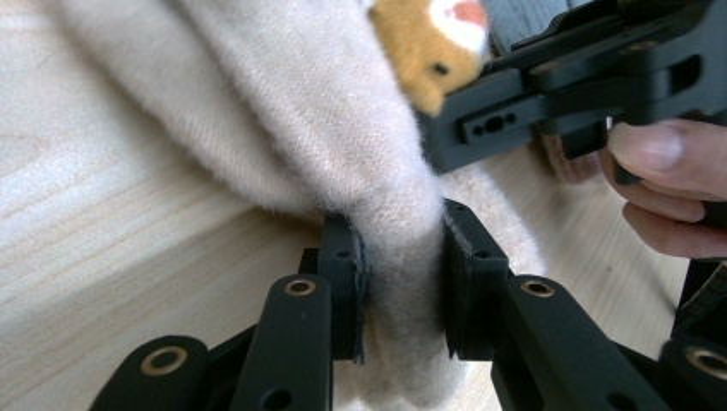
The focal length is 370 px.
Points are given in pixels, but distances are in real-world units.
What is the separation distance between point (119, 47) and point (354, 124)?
70 millimetres

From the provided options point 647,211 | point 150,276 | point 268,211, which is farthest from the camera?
point 647,211

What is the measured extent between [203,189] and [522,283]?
8.5 cm

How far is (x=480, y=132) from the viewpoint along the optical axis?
98 mm

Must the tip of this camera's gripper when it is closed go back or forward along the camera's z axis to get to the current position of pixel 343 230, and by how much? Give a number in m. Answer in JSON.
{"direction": "back", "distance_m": 0.028}

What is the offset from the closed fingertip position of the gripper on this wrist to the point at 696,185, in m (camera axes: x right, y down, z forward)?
(0.096, -0.014, 0.003)

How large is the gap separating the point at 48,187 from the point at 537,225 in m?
0.191

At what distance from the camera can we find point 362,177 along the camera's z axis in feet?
0.268

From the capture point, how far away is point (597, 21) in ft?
0.439

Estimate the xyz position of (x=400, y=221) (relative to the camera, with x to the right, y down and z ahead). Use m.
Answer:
(0.008, 0.004, 0.083)

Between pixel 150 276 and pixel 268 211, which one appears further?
pixel 268 211

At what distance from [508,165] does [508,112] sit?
0.090m

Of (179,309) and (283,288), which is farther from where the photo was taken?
(179,309)

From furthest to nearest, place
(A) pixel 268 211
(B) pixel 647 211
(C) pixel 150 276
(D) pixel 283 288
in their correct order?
(B) pixel 647 211
(A) pixel 268 211
(C) pixel 150 276
(D) pixel 283 288

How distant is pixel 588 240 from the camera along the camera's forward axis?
8.30 inches

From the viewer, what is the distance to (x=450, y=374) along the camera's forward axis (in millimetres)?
93

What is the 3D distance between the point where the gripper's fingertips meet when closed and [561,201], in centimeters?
13.7

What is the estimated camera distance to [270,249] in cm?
11.1

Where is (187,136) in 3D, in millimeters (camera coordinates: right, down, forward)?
(-48, -19, 101)

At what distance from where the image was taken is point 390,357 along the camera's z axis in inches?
3.50

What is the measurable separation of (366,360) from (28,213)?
3.34 inches

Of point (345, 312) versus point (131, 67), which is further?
point (131, 67)

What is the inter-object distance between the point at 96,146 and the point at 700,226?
0.210 metres

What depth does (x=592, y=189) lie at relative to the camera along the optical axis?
229mm

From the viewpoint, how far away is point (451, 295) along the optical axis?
0.085 m

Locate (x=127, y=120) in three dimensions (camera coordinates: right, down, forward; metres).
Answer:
(-0.063, -0.023, 0.099)

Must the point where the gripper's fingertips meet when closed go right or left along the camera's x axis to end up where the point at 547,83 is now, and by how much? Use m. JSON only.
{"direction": "right", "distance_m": 0.043}
